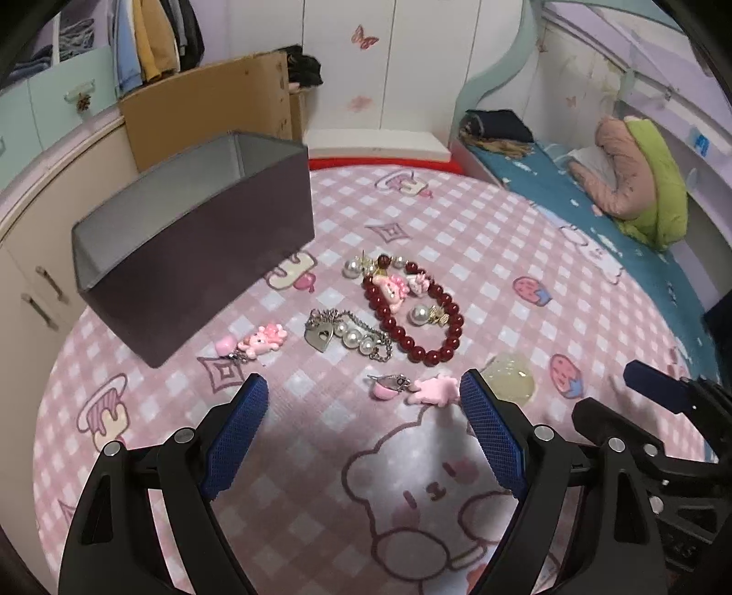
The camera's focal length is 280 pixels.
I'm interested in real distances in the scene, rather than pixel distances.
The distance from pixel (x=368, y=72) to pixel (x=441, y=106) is 414 millimetres.
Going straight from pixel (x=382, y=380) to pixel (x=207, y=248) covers 107 millimetres.
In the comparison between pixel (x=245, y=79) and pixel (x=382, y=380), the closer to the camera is pixel (x=382, y=380).
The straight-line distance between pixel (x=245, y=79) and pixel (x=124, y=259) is 652 millimetres.
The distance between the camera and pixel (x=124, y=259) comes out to 86 millimetres.
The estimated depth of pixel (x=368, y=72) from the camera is 992 millimetres.
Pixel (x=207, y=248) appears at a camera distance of 124 millimetres.
